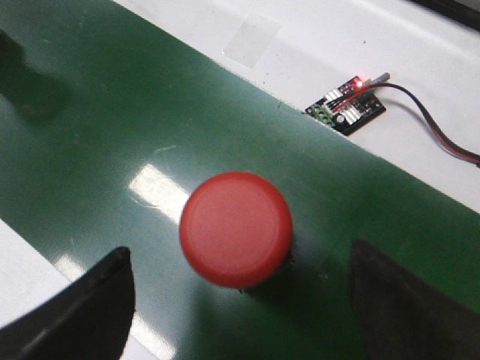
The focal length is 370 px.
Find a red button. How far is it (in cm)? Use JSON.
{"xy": [235, 221], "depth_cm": 12.3}
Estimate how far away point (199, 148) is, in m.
0.209
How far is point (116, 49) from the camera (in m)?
0.235
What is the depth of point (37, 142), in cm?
22.3
